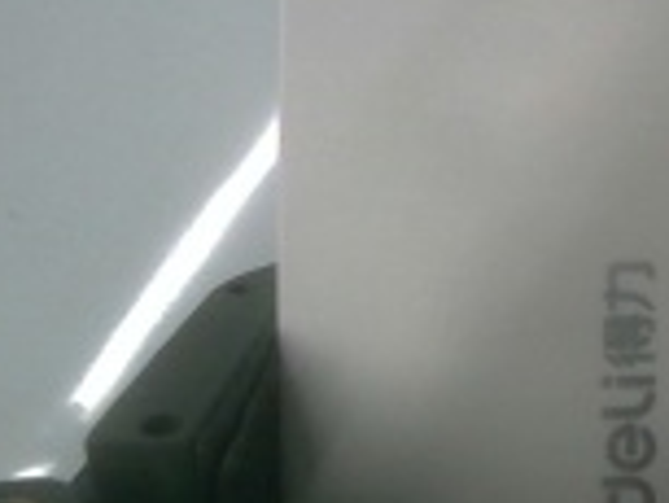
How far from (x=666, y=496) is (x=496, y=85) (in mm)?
40

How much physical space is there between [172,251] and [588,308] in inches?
2.02

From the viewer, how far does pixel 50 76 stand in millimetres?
117

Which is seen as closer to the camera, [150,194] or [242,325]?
[242,325]

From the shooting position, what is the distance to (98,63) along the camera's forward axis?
0.116m

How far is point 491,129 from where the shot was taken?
8.4cm

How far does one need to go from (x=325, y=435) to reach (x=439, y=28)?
0.125 feet

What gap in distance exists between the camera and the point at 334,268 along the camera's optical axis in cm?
8.7

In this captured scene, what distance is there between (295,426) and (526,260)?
26 mm

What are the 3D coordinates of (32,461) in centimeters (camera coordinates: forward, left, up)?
(11.7, 3.4, -2.4)

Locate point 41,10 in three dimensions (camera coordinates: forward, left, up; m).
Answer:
(0.117, 0.033, 0.028)

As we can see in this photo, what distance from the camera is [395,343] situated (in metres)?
0.086

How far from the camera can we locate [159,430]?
0.075m

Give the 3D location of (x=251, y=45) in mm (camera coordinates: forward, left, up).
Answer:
(112, 9, 23)

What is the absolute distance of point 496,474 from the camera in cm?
8.4

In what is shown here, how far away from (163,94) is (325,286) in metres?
0.039

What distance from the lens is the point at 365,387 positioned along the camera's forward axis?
86 millimetres

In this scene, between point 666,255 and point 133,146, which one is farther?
point 133,146

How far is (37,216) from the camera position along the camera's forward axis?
0.382 ft

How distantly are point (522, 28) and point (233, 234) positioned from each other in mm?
43
